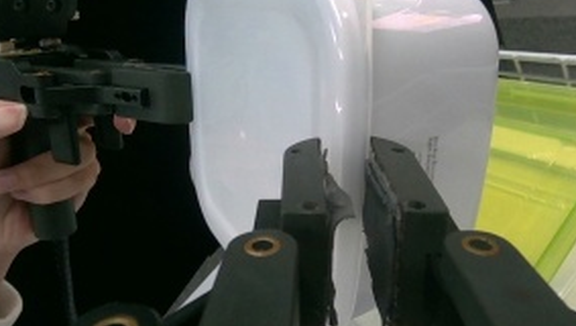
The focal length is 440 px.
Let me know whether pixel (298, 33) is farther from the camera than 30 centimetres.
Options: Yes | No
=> No
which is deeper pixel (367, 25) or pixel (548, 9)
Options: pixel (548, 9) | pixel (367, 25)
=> pixel (548, 9)
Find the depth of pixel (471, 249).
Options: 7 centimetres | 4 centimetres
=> 7 centimetres
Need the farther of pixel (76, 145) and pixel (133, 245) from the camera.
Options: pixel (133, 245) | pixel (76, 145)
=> pixel (133, 245)
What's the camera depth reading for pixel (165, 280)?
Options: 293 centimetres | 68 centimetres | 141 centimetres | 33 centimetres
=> 141 centimetres
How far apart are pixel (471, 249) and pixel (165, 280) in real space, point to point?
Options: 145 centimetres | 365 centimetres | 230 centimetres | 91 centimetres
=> 145 centimetres
